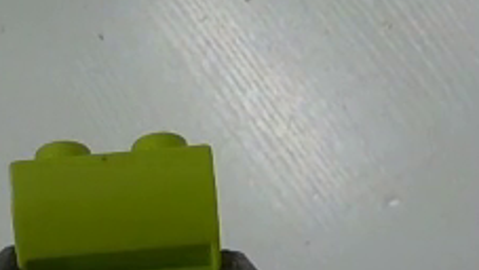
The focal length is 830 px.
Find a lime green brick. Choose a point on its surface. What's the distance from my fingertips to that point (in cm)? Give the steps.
Where the fingertips would meet: at (124, 267), depth ≈ 14.9 cm
Lime green brick: at (117, 230), depth ≈ 12.6 cm
Ahead = object depth − fingertip depth = 12.6 − 14.9 = -2.3 cm
Right of the fingertips ≈ 0.0 cm
Down from the fingertips ≈ -0.8 cm
Straight-line distance = √(ahead² + right² + down²) = √((-2.3)² + 0.0² + (-0.8)²) = 2.4 cm
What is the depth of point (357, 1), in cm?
34.0
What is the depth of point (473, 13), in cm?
31.6
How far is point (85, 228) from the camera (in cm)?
12.6
